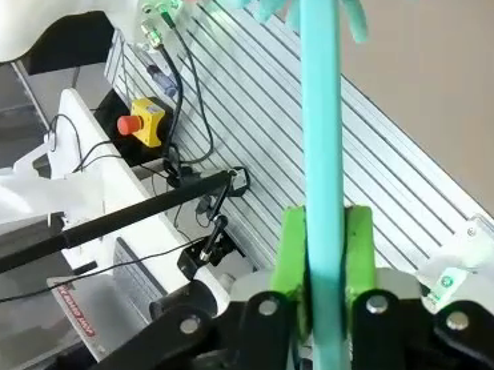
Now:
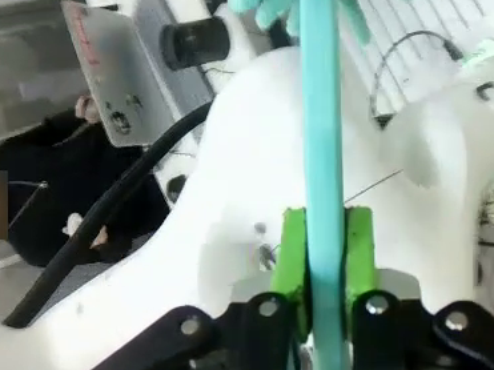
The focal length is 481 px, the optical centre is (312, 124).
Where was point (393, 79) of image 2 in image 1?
hidden
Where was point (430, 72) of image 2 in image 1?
hidden
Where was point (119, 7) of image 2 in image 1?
[97, 264]
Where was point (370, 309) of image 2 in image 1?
on the gripper
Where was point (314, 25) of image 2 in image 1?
moved
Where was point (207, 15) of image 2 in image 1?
[187, 277]
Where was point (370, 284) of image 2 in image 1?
on the gripper
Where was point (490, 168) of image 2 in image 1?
out of view
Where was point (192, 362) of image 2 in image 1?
on the gripper
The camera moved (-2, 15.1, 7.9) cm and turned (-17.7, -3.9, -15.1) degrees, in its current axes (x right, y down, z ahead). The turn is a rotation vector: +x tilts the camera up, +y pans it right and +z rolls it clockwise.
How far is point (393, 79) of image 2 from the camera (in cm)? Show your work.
In image 1: hidden, so can't triangulate
Depth ≈ 72.0 cm
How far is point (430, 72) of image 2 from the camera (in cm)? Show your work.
In image 1: hidden, so can't triangulate
Depth ≈ 64.4 cm
